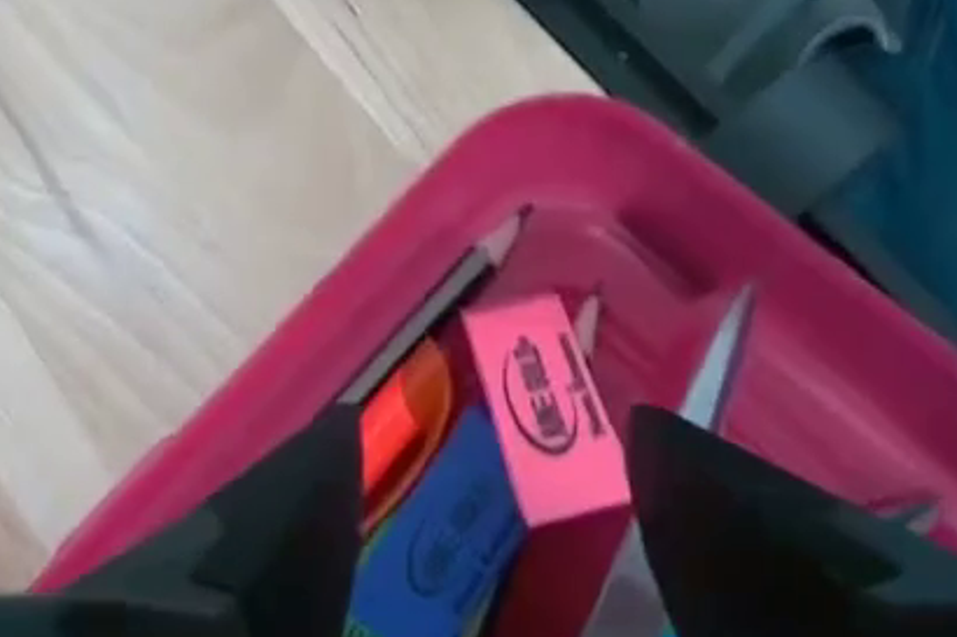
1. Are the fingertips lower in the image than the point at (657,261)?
Yes.
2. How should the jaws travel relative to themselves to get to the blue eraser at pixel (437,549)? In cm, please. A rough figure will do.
Shift 1 cm left, 3 cm down and 2 cm forward.
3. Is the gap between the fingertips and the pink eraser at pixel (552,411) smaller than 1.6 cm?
No
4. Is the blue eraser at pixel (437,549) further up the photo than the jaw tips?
No.
